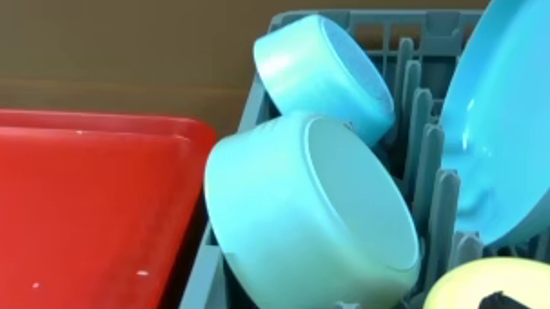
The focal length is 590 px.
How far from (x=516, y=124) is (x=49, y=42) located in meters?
0.497

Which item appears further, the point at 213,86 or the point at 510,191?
the point at 213,86

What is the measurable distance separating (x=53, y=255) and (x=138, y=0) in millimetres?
320

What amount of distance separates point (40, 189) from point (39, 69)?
25.9 centimetres

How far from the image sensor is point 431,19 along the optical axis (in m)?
0.541

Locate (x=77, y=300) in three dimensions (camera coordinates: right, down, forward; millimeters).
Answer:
(-123, 90, 357)

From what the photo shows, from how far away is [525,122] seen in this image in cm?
37.8

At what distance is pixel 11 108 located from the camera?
0.602m

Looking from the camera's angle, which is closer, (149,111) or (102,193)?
(102,193)

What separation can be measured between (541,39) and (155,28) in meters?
0.386

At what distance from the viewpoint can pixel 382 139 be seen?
462 mm

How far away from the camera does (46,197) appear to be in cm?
45.3

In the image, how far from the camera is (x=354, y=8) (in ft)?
1.922

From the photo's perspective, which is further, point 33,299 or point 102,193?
point 102,193

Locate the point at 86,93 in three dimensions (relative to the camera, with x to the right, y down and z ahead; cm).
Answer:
(-21.3, -6.8, 63.7)

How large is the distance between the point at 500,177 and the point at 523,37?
0.092 meters

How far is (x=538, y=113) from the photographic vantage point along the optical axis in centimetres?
36.6

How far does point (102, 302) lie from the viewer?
357mm

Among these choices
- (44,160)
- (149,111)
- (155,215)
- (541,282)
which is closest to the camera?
(541,282)

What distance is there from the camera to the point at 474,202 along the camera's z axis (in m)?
0.390

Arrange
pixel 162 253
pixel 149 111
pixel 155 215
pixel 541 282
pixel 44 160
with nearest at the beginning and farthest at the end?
pixel 541 282 → pixel 162 253 → pixel 155 215 → pixel 44 160 → pixel 149 111

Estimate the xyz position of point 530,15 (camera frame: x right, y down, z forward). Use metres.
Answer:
(0.160, -0.089, 0.391)

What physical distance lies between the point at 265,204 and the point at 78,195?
0.819 ft
